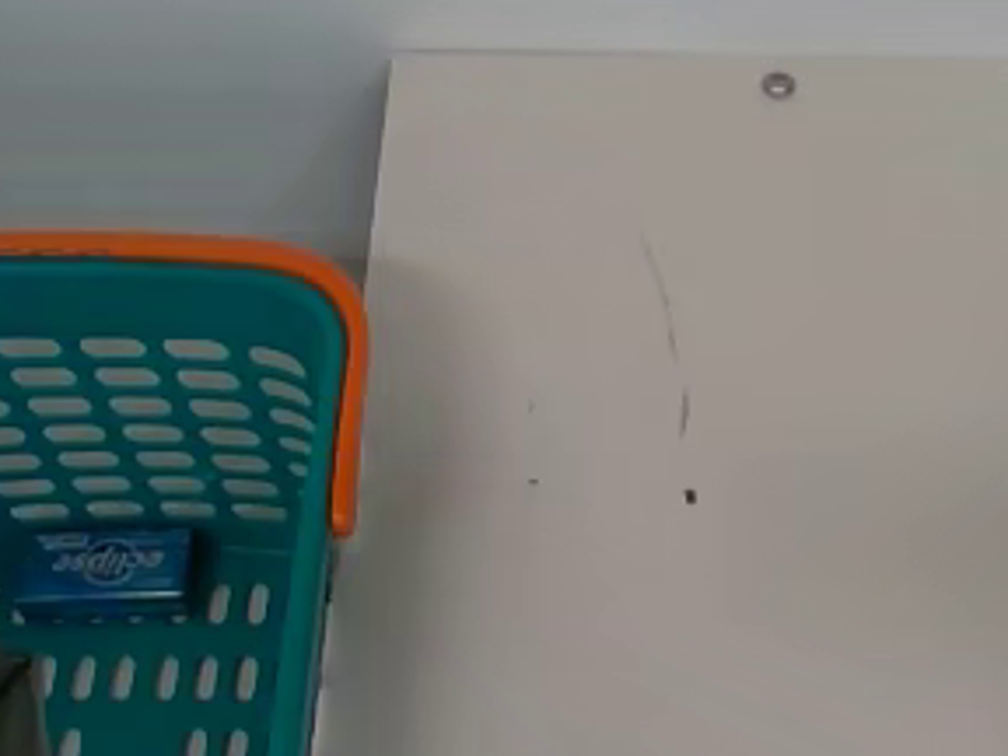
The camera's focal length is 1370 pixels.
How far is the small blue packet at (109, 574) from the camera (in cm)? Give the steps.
Actual span ≈ 8.0 cm
Opposite edges: (19, 574), (190, 574)
Span in pixels = 190 - 19 = 171 px
Distance from the camera = focal length × actual span / span in pixels = 1370 × 8.0 / 171 = 64.1 cm
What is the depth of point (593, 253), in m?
0.55
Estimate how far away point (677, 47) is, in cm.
59.8
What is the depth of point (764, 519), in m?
0.50
